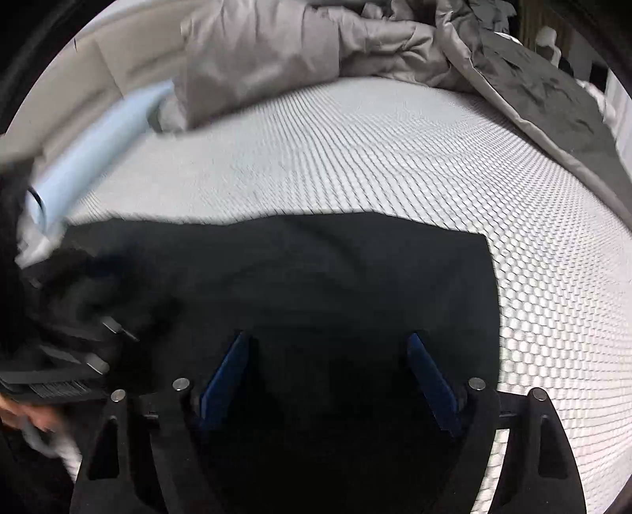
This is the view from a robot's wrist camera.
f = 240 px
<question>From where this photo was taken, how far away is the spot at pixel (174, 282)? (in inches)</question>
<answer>6.4 in</answer>
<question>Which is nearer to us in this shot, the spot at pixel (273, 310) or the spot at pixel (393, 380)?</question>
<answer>the spot at pixel (393, 380)</answer>
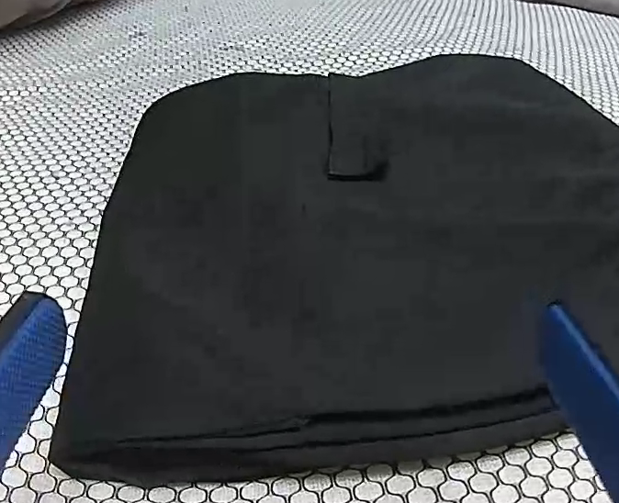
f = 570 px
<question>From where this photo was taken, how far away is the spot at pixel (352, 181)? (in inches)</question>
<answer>9.8 in</answer>
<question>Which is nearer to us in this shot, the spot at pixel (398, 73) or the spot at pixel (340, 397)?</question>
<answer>the spot at pixel (340, 397)</answer>
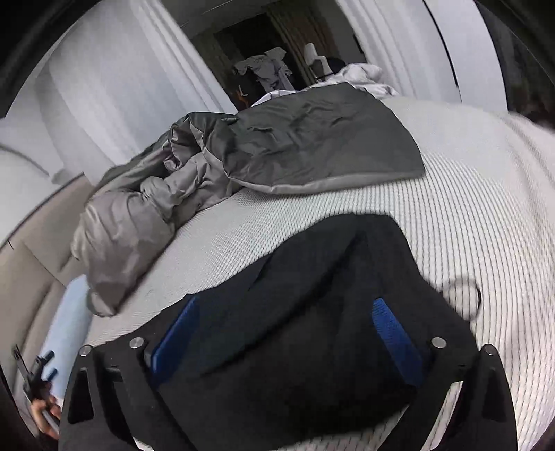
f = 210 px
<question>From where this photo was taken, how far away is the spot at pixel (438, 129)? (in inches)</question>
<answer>13.5 in</answer>
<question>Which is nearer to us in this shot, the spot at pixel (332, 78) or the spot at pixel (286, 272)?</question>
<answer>the spot at pixel (286, 272)</answer>
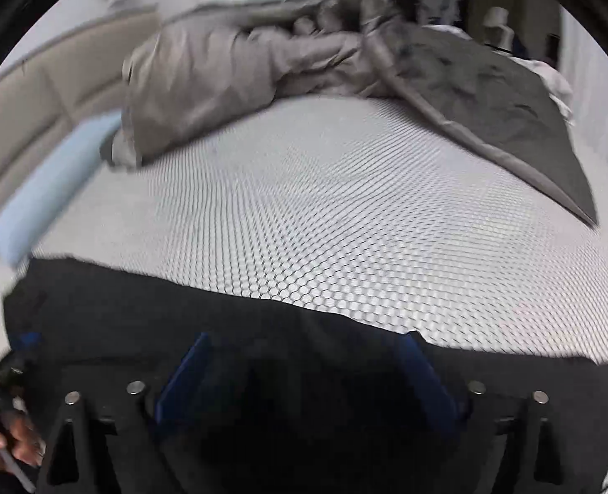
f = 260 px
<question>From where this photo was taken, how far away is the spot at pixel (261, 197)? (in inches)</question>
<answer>12.3 in</answer>
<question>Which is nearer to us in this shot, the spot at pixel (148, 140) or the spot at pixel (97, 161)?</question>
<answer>the spot at pixel (148, 140)</answer>
